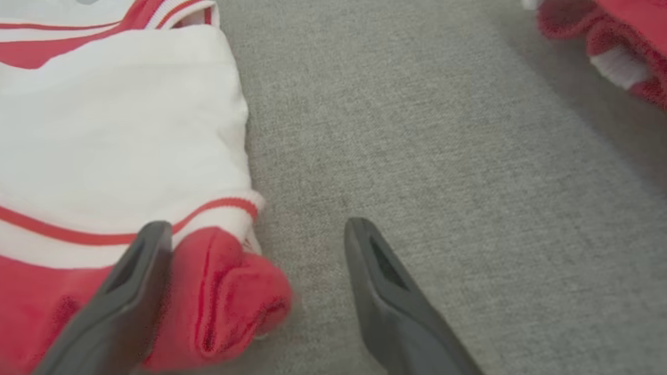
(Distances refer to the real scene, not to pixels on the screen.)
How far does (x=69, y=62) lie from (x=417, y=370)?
190 mm

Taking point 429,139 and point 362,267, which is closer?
point 362,267

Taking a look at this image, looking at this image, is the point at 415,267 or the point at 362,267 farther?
the point at 415,267

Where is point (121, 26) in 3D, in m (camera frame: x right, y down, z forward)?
(-0.106, -0.081, 0.214)

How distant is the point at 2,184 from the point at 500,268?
157 millimetres

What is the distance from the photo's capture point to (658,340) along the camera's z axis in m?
0.104

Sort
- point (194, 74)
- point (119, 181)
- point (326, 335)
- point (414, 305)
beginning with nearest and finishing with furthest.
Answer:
point (414, 305)
point (326, 335)
point (119, 181)
point (194, 74)

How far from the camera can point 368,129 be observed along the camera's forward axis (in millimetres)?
158

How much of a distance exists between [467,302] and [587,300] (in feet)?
0.090

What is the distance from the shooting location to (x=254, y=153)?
15.5cm

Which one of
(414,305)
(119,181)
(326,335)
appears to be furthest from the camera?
(119,181)

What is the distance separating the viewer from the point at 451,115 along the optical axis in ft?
0.524

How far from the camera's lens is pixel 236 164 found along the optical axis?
0.471ft

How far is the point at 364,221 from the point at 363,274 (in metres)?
0.020

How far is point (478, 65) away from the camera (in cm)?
18.0

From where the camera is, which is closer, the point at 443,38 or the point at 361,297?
the point at 361,297

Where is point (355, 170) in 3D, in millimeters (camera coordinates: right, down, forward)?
(7, -5, 145)

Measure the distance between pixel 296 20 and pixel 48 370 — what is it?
0.660ft

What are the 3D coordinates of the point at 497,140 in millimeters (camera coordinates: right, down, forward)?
(52, -15, 150)

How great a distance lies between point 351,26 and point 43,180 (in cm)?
14.9

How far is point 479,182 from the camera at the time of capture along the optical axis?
0.138 m

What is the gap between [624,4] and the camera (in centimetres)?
13.1

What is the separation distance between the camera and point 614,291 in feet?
0.369
